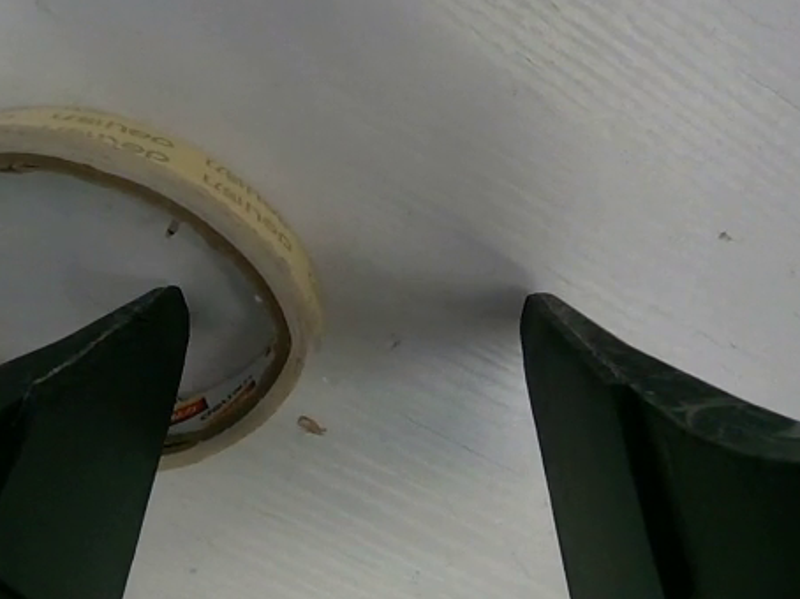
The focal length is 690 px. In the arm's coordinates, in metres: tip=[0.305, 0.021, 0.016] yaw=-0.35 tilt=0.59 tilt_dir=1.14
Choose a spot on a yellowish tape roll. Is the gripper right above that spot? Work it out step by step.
Yellowish tape roll: at (110, 150)
Where the gripper would land: (351, 302)
Gap right in the image: about -0.043 m
Gap up in the image: about 0.037 m
Image right, in the arm's axes = (cos(yaw), sin(yaw)) = (cos(-0.35), sin(-0.35)) = (0.939, -0.343)
Image up, in the arm's axes = (-sin(yaw), cos(yaw)) = (0.343, 0.939)
Move = gap right * image right + gap up * image up = -0.043 * (0.939, -0.343) + 0.037 * (0.343, 0.939) = (-0.028, 0.049) m
Goal = tip + move = (0.305, 0.021) + (-0.028, 0.049) = (0.277, 0.070) m
Length of the move = sqrt((-0.028)^2 + 0.049^2) = 0.056 m
Lined up (within 0.02 m)? 0.056 >= 0.02, so no
